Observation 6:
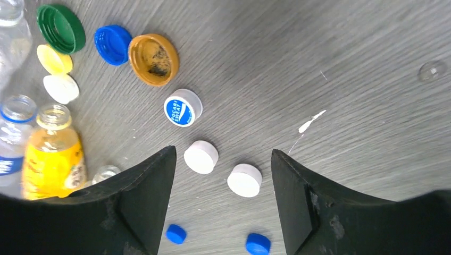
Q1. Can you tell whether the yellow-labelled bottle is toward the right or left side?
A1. left

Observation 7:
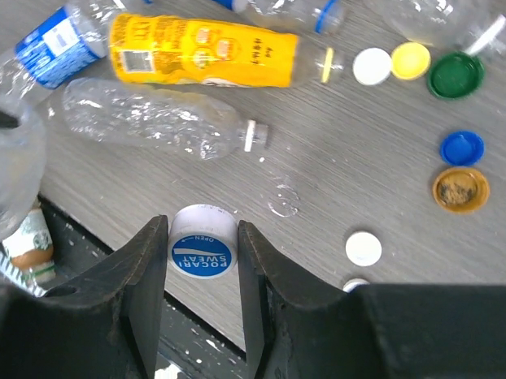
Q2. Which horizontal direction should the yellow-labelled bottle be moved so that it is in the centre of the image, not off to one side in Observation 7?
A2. right

